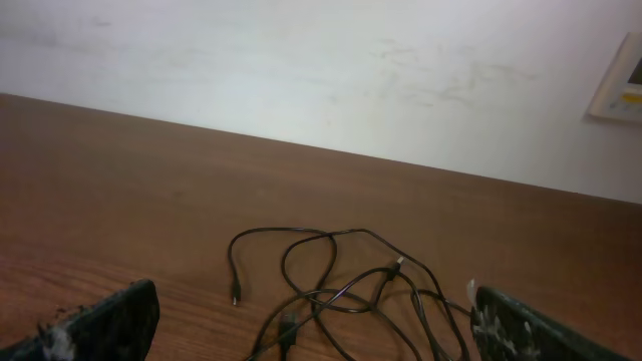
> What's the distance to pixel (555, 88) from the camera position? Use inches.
~20.3 inches.
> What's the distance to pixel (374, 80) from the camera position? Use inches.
~22.2 inches.
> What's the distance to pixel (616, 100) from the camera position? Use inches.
~19.7 inches.
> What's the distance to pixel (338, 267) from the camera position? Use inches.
~13.9 inches.
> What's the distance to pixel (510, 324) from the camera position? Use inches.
~3.0 inches.
